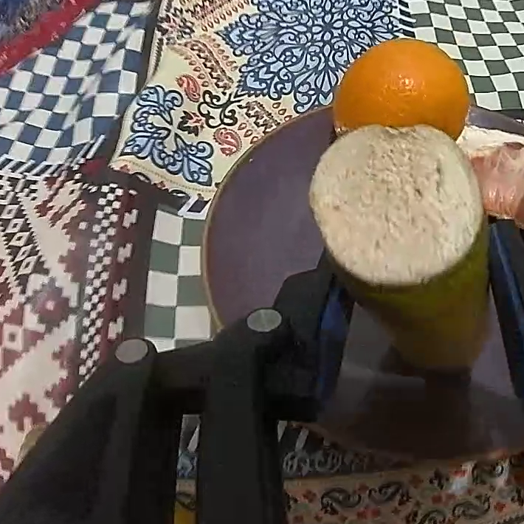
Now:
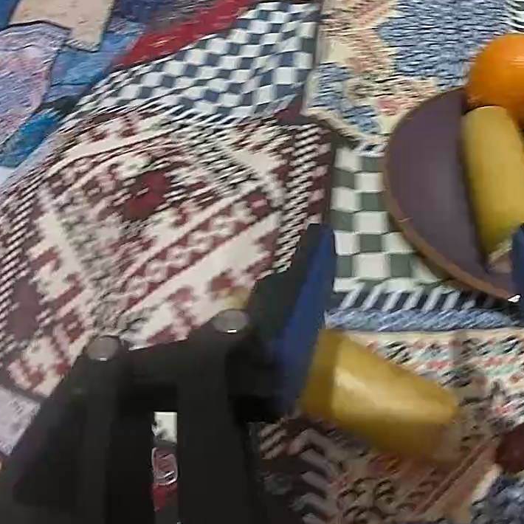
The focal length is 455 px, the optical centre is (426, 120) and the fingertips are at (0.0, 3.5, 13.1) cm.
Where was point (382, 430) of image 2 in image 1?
out of view
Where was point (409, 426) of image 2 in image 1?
out of view
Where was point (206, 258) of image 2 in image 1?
[2, 379]
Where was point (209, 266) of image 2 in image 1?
[7, 388]
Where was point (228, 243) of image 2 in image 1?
[24, 358]
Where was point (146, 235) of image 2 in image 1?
out of view
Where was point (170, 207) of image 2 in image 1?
out of view
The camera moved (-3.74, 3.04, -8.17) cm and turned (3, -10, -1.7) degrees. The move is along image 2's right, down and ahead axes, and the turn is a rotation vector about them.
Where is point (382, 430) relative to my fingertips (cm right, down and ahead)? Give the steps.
Same point in image 1: out of view, so can't triangulate
Depth ≈ 14.3 cm
Right of the camera ≈ -1.7 cm
Down from the camera ≈ 11.8 cm
Offset = (right, down, depth) - fingertips = (-1.7, 11.8, 14.3) - (0.0, 3.5, 13.1) = (-1.7, 8.3, 1.2) cm
Between the fingers? no
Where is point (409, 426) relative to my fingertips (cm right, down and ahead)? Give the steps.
Same point in image 1: out of view, so can't triangulate
Depth ≈ 14.4 cm
Right of the camera ≈ -0.7 cm
Down from the camera ≈ 11.6 cm
Offset = (right, down, depth) - fingertips = (-0.7, 11.6, 14.4) - (0.0, 3.5, 13.1) = (-0.7, 8.1, 1.3) cm
Between the fingers? no
